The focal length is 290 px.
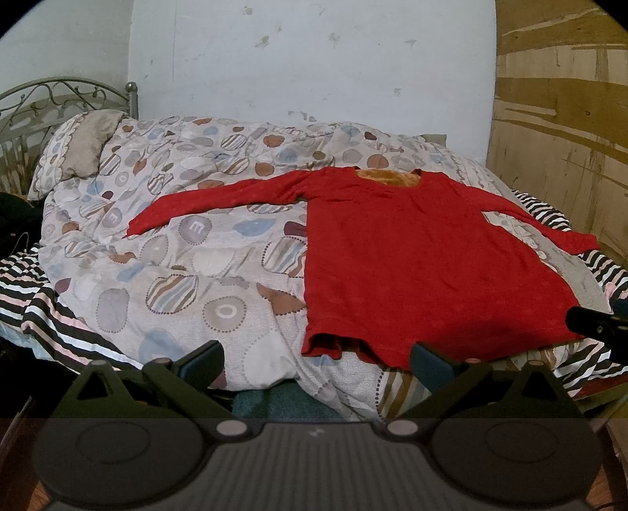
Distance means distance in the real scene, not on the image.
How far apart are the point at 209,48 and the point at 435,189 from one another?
1635mm

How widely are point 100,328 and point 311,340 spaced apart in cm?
30.1

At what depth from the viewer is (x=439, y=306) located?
29.7 centimetres

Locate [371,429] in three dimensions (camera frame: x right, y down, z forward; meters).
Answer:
(0.012, 0.035, 0.058)

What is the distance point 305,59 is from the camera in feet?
4.360

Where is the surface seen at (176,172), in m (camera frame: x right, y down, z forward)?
(-0.340, -0.240, 0.610)

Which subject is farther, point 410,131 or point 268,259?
point 410,131

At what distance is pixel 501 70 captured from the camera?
3.735ft

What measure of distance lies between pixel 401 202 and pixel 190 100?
164.3cm

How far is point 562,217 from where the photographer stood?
2.113ft

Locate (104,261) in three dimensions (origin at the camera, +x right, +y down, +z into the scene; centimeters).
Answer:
(-37.0, -2.1, 40.6)

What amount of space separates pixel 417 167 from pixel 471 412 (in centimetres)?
80.7

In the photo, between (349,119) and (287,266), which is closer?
(287,266)

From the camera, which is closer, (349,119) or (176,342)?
(176,342)

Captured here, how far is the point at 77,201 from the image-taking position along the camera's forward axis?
0.592 meters

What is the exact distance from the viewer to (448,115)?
4.641ft

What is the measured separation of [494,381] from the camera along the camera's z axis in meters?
0.082

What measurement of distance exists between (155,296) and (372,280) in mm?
273

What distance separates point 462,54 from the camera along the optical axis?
1.195 metres

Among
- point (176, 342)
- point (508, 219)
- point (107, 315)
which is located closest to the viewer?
point (176, 342)

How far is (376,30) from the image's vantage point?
119.6 cm

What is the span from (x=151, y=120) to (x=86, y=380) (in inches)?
43.39

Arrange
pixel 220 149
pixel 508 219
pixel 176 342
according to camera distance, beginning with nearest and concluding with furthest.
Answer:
1. pixel 176 342
2. pixel 508 219
3. pixel 220 149
